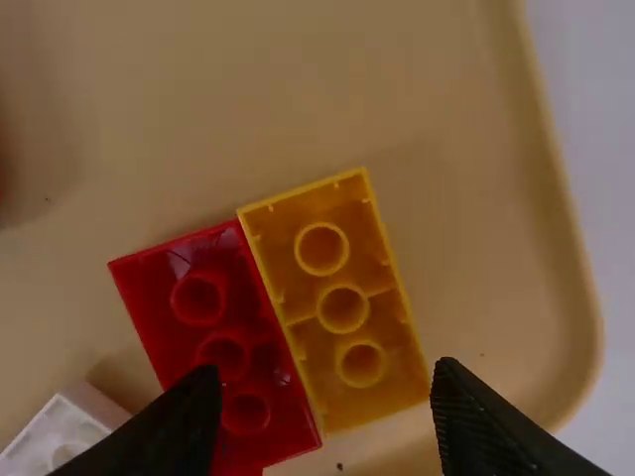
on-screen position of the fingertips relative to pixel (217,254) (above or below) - Below
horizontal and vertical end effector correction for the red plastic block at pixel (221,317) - Left 2.7 centimeters / up 1.3 centimeters
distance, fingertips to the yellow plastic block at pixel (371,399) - 1.7 centimeters
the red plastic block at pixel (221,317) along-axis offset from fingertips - 0.9 centimeters
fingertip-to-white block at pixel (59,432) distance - 8.0 centimeters
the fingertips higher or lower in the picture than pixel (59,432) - Higher
